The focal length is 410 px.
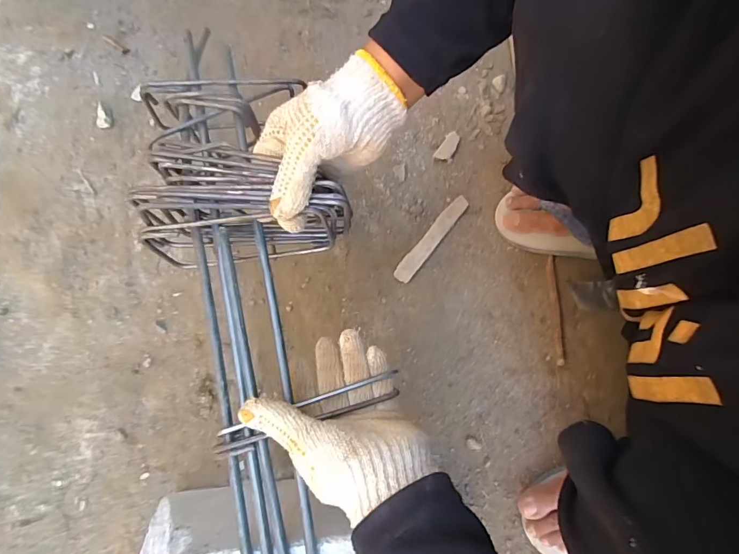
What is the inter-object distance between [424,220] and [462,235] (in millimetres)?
56

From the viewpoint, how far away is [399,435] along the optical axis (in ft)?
0.94

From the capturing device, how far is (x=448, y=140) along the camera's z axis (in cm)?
58.2

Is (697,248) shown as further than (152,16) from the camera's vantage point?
No

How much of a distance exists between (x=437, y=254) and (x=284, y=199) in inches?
11.18

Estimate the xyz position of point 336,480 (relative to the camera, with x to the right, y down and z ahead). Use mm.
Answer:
(-19, 129, 267)

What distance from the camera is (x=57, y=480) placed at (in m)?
0.54

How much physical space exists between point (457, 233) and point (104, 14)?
0.68 metres

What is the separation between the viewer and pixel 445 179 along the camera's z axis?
23.02 inches

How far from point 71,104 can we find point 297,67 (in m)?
0.34

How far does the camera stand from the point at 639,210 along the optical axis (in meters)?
0.23

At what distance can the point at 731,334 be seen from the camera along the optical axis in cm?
17.0

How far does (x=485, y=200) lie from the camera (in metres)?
0.56

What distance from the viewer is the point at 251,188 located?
1.115 ft

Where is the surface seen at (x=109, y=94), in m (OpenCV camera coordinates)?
(-0.392, -0.280, 0.679)

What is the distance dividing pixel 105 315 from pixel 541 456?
1.944 ft

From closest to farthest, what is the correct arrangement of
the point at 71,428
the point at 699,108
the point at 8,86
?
1. the point at 699,108
2. the point at 71,428
3. the point at 8,86

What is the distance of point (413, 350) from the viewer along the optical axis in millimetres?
532

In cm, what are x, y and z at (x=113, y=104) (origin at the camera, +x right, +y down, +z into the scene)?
(-38.2, -26.1, 67.1)

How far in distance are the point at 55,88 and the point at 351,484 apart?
751 millimetres

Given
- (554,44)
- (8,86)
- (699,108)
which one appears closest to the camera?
(699,108)

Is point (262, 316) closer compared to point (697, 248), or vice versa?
point (697, 248)

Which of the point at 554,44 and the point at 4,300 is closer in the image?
the point at 554,44
